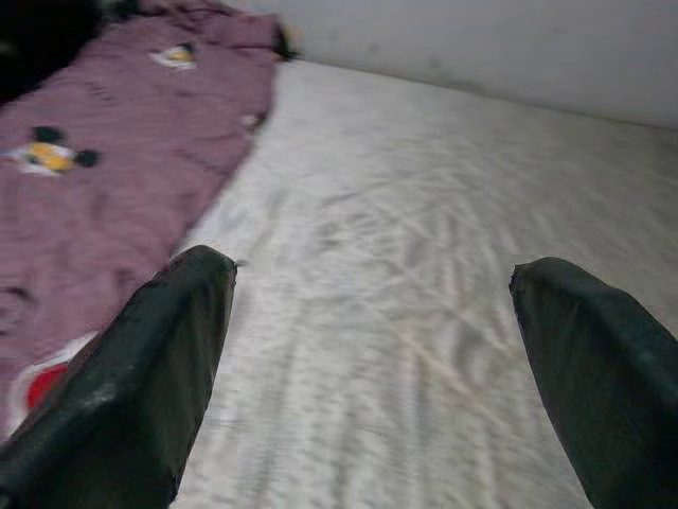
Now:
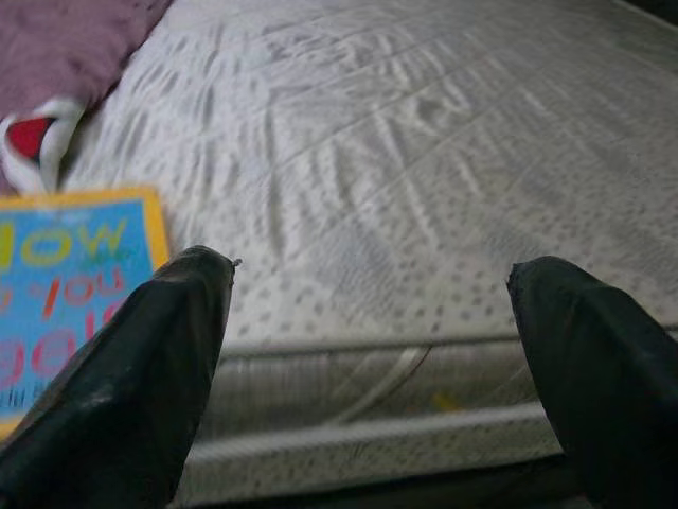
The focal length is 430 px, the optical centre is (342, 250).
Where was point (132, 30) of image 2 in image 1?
[197, 203]
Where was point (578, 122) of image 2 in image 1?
hidden
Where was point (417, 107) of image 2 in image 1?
[455, 342]
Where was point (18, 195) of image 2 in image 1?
hidden
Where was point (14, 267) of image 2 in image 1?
out of view
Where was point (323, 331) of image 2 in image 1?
out of view
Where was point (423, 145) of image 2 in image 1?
[446, 410]
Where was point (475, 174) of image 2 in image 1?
[496, 470]
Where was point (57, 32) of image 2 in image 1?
[124, 216]
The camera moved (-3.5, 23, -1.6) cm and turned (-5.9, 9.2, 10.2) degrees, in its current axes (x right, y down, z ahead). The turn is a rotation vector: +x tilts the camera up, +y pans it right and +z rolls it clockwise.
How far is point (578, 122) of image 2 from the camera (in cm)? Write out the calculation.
In image 1: hidden, so can't triangulate
Estimated depth ≈ 62.1 cm
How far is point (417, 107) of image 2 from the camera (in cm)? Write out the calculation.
In image 1: (455, 342)
Lens distortion: small
Corrected for the turn = (455, 342) rotated by (5.9, -9.2, -10.2) degrees = (393, 280)
Parallax in y = 280 - 107 = 173 px
Pixels from centre = 280 - 250 = 30 px
Depth = (focal length × move down - pixels from centre × move ahead) / parallax = (430 × 23 - 30 × (-1.6)) / 173 = (9890 - (-48)) / 173 = 9938 / 173 = 57.4 cm
